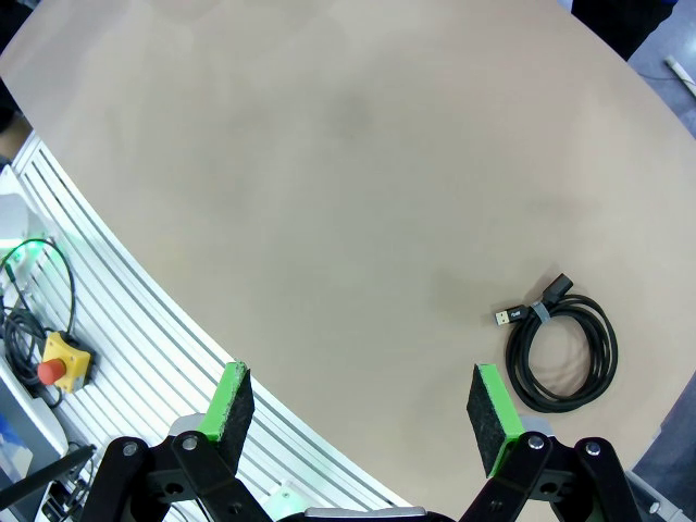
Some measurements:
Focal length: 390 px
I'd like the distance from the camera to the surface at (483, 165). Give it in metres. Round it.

0.38

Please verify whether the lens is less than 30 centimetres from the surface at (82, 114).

no

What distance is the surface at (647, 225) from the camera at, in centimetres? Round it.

37

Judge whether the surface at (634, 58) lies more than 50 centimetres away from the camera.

yes

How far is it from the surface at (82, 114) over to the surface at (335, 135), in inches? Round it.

14

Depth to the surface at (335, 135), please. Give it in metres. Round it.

0.39

